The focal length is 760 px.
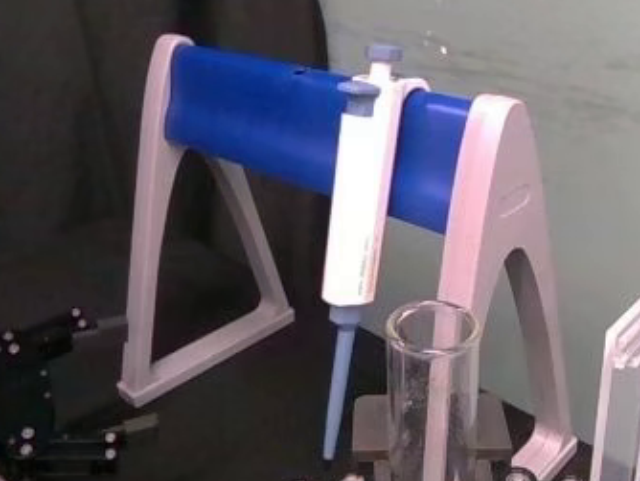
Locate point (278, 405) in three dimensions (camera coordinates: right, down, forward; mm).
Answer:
(-31, 127, 604)

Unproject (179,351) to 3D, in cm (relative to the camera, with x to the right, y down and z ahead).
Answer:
(-11.7, 9.2, 65.4)

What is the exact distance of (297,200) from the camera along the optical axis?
3.556 feet

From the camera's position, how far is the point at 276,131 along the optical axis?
0.47m

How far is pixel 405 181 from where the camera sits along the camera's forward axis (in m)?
0.40

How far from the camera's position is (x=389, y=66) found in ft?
1.23

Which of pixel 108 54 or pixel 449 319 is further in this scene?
pixel 108 54

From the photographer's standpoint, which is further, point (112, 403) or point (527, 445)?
point (112, 403)

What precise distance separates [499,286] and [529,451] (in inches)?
17.55

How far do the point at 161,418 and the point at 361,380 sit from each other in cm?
15.8

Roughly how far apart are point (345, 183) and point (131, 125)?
0.58m

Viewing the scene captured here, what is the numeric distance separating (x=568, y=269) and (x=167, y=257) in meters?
0.45

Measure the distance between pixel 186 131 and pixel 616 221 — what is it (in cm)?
48.2

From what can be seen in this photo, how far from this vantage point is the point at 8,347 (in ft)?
1.52

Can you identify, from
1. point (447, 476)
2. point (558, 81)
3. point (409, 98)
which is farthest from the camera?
point (558, 81)

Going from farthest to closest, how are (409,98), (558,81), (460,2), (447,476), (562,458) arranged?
(460,2), (558,81), (562,458), (409,98), (447,476)

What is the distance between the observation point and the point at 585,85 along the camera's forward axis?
2.435ft

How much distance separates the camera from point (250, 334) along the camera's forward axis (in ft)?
2.22

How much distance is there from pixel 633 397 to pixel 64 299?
57.7 cm

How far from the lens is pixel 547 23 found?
74.8cm

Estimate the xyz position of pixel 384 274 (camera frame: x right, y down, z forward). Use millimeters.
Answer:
(95, 49, 1104)

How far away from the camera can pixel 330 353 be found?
661mm

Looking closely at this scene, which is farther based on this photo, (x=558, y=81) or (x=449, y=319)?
(x=558, y=81)
